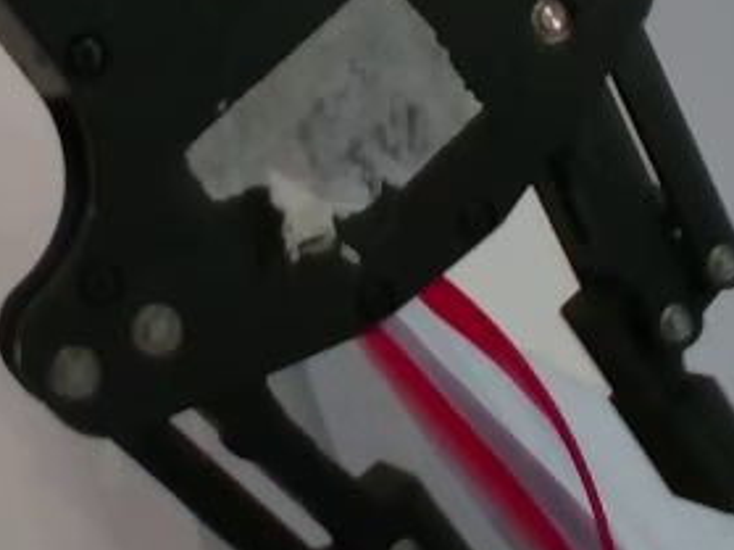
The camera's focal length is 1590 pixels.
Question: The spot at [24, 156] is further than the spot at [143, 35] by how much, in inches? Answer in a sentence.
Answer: The offset in depth of the spot at [24, 156] relative to the spot at [143, 35] is 9.8 inches.

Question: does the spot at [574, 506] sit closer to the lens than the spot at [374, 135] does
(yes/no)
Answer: no

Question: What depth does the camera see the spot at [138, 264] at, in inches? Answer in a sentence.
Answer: The range from the camera to the spot at [138, 264] is 5.8 inches.

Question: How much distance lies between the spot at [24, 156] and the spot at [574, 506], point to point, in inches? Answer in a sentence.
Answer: The actual distance between the spot at [24, 156] and the spot at [574, 506] is close to 6.4 inches.

